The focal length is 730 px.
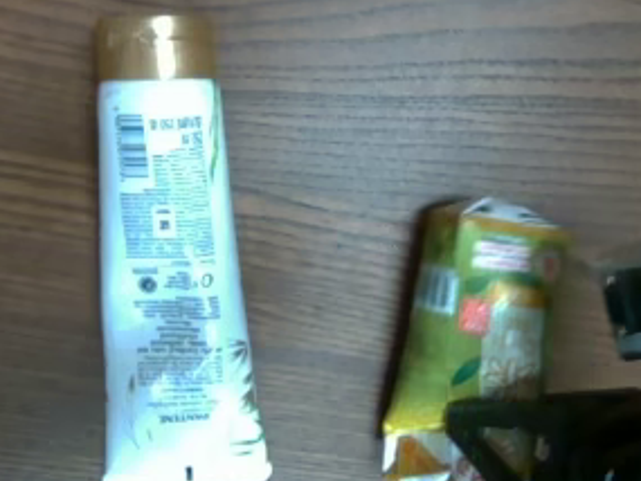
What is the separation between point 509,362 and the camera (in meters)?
0.318

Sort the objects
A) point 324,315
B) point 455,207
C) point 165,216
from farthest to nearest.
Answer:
point 324,315 → point 455,207 → point 165,216

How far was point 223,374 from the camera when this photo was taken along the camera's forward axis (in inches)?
12.67

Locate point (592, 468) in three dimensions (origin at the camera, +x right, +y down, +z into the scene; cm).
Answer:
(8.8, 7.4, 23.4)

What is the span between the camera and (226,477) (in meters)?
0.341

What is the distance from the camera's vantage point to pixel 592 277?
1.198 ft

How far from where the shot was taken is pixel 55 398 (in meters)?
0.339

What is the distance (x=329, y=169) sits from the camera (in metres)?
0.344

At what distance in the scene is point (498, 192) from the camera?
0.355 metres

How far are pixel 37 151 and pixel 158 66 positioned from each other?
0.078 meters

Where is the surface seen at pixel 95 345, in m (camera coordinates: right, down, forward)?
(-0.103, 0.048, 0.339)

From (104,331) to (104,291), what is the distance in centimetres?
1.9

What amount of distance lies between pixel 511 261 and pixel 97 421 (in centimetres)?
20.3

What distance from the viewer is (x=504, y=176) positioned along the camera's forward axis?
354 mm

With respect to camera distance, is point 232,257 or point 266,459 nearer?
point 232,257

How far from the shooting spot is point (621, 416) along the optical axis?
262 millimetres

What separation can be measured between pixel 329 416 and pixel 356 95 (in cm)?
15.5

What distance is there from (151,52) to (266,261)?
0.356 ft

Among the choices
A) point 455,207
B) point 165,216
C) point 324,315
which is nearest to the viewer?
point 165,216

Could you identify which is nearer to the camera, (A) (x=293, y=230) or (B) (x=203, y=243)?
(B) (x=203, y=243)

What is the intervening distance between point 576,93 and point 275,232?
0.162 meters

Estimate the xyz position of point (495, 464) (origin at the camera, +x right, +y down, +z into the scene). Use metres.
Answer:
(0.074, 0.094, 0.306)
